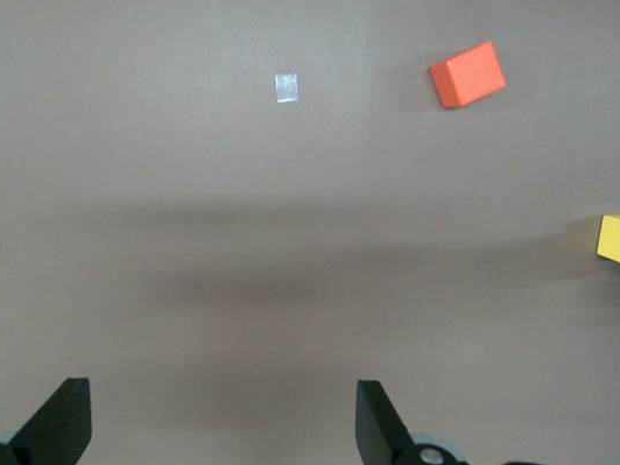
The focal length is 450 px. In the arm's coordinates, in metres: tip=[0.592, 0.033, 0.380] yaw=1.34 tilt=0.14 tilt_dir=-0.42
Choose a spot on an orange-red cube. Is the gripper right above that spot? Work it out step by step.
Orange-red cube: pixel (471, 75)
Spot straight below the gripper: (252, 200)
Error right in the image ~ 0.232 m
Error up in the image ~ 0.136 m
Image right, in the arm's axes = (cos(yaw), sin(yaw)) = (cos(1.34), sin(1.34)) = (0.229, 0.973)
Image up, in the arm's axes = (-sin(yaw), cos(yaw)) = (-0.973, 0.229)
Move = error right * image right + error up * image up = 0.232 * (0.229, 0.973) + 0.136 * (-0.973, 0.229) = (-0.079, 0.257) m
New position = tip + move = (0.592, 0.033) + (-0.079, 0.257) = (0.513, 0.290) m
Distance to move = sqrt((-0.079)**2 + 0.257**2) = 0.269 m
Lined up (within 0.02 m)? 0.269 >= 0.02, so no
